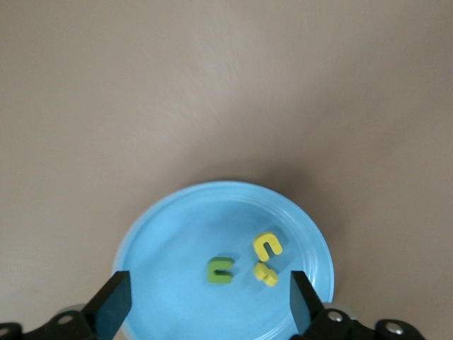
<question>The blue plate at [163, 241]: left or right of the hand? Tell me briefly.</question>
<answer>The blue plate at [163, 241]? left.</answer>
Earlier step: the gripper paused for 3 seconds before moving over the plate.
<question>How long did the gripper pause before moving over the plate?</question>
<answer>It paused for 3 seconds.</answer>
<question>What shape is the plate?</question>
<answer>The plate is round.</answer>
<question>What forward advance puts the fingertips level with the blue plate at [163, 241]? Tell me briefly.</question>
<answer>0.092 m in the pointing direction.</answer>
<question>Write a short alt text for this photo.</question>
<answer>A robot gripper reaches toward a blue plate holding small yellow and green pieces.</answer>
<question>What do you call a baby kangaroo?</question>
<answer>A joey</answer>
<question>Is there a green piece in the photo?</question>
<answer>Yes, there is.</answer>
